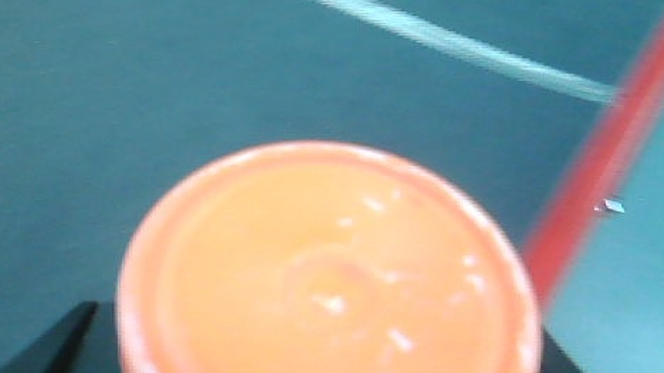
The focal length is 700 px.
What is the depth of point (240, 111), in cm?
62.4
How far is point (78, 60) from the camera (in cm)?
67.8
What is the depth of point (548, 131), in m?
0.58
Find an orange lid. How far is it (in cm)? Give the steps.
Position in the image: (328, 305)
Opposite edges: (118, 329), (541, 329)
Size in the image = 541 - 118 = 423 px
True size ≈ 5.0 cm
Depth = focal length · true size / size in the image = 700 · 5.0 / 423 = 8.3 cm
